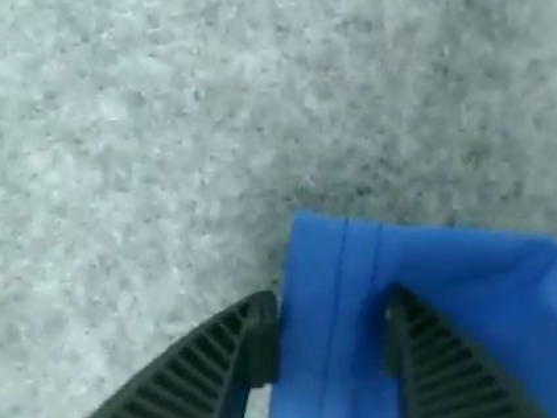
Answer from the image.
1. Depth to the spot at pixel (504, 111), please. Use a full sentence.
Looking through the camera, the spot at pixel (504, 111) is about 12.5 cm away.
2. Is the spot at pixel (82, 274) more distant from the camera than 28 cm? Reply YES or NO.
NO.
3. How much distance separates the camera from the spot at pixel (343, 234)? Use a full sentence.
Measured from the camera, the spot at pixel (343, 234) is 12.1 cm away.
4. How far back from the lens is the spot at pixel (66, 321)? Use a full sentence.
Measured from the camera, the spot at pixel (66, 321) is 13.5 cm away.
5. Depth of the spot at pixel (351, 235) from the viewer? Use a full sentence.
The distance between the lens and the spot at pixel (351, 235) is 12.0 cm.
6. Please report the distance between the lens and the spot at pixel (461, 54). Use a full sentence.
The scene depth at the spot at pixel (461, 54) is 12.6 cm.
